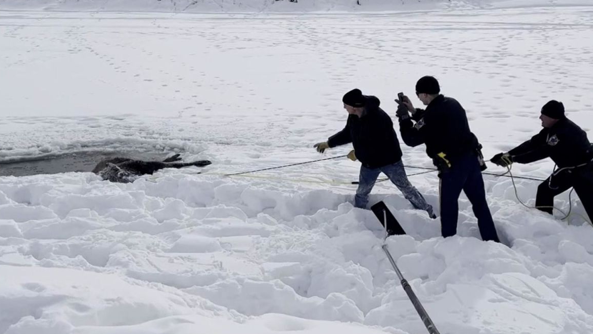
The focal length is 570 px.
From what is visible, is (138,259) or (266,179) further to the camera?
(266,179)

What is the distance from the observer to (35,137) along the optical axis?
944 cm

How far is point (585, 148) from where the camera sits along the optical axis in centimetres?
519

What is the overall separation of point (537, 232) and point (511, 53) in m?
10.8

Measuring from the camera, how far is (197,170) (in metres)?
7.55

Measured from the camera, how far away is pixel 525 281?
4558 millimetres

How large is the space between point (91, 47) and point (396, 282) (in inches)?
575

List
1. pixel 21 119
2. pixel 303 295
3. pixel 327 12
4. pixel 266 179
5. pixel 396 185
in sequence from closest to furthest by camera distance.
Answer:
pixel 303 295 < pixel 396 185 < pixel 266 179 < pixel 21 119 < pixel 327 12

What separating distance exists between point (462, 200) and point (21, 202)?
497 cm

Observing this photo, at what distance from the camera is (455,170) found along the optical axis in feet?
16.5

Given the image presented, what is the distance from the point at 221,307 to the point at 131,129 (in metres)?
6.19

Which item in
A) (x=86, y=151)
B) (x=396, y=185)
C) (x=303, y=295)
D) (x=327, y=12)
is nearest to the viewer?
(x=303, y=295)

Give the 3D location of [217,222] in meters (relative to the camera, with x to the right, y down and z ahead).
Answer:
(-0.83, 0.58, 5.93)

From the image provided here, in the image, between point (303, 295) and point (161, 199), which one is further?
point (161, 199)

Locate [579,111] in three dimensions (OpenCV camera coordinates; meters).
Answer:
(4.92, -0.96, 9.77)

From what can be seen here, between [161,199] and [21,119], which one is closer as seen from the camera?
[161,199]

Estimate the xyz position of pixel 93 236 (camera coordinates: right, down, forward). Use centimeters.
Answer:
(-196, 67, 547)

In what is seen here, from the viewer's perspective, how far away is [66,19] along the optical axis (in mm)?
22550

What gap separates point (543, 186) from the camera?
226 inches

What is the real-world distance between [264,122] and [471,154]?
18.5 ft

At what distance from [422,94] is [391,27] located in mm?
15262

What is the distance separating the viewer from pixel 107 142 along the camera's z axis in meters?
9.26

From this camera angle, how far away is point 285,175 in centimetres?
731
